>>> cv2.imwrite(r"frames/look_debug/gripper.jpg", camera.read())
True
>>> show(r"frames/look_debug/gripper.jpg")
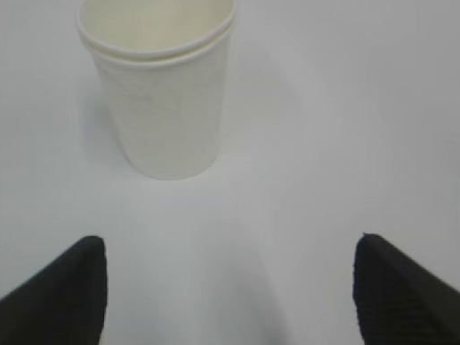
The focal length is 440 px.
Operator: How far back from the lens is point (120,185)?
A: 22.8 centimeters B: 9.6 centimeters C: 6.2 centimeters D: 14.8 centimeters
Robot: A
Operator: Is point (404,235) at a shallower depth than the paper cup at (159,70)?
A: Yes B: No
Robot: B
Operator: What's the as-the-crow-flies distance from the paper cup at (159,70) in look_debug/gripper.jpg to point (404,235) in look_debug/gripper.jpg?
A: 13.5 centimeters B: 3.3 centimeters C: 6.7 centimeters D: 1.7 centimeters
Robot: A
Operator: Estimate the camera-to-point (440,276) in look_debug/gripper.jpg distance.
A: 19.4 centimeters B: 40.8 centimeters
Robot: A
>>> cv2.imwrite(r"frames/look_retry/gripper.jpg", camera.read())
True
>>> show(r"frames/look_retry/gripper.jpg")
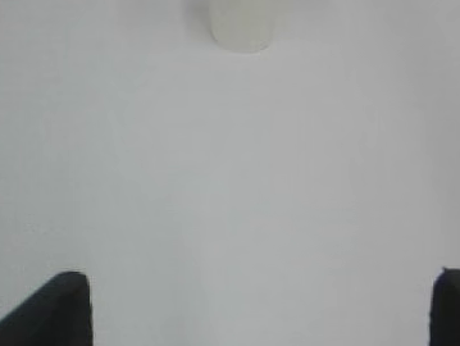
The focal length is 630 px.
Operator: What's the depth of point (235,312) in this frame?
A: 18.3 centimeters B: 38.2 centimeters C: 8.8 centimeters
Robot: B
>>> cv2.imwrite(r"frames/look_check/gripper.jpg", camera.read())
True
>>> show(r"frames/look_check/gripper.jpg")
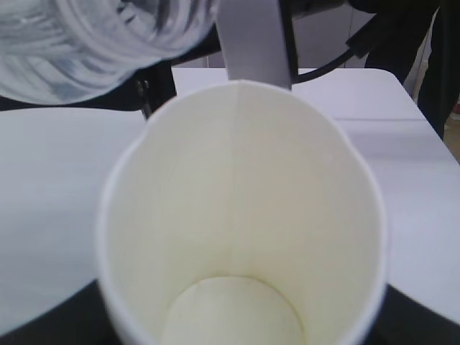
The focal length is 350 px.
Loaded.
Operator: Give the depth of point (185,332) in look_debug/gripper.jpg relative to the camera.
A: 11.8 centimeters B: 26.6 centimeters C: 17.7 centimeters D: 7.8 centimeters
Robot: C
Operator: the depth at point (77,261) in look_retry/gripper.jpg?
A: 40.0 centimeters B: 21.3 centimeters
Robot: A
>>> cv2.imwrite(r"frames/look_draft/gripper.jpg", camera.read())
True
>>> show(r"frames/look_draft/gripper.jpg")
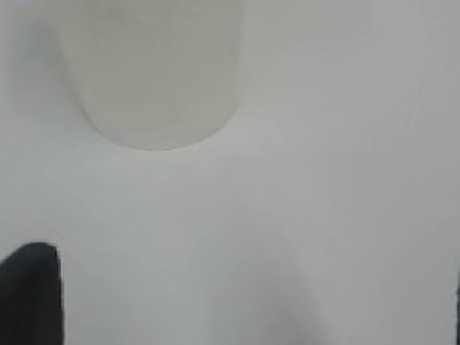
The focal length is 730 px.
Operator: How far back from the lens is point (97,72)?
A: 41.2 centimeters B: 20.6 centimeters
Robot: B
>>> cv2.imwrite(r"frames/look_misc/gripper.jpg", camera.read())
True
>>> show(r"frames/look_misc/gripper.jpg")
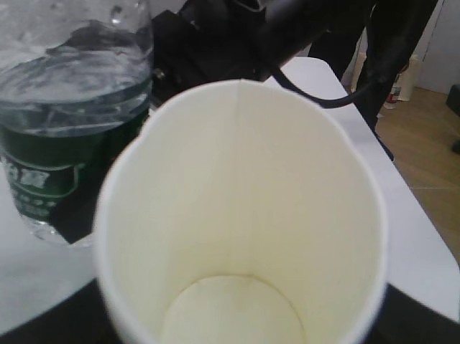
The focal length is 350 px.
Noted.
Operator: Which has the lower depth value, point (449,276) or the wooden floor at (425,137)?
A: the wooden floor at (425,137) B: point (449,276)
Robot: B
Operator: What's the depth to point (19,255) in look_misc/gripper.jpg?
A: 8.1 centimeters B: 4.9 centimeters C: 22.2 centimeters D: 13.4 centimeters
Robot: C
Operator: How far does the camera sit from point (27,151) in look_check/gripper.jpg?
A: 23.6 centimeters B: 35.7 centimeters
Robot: B
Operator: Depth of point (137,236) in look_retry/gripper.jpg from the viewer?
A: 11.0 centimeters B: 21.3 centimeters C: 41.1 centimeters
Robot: C
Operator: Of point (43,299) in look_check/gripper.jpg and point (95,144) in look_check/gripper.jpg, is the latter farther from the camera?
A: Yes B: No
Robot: A
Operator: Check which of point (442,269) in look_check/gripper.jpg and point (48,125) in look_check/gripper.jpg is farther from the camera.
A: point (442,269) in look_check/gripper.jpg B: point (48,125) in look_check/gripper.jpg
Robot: B
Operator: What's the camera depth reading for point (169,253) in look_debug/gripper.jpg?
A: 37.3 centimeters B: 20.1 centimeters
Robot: B
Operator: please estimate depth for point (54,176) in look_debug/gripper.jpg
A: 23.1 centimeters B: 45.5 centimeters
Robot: A
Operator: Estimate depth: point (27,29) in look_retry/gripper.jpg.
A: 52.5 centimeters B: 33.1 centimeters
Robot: A
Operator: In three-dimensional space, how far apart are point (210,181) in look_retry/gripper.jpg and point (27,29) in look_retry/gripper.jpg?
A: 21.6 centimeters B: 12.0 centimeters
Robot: A
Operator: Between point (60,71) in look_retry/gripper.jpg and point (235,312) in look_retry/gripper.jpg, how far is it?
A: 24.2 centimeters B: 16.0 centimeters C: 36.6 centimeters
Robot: A
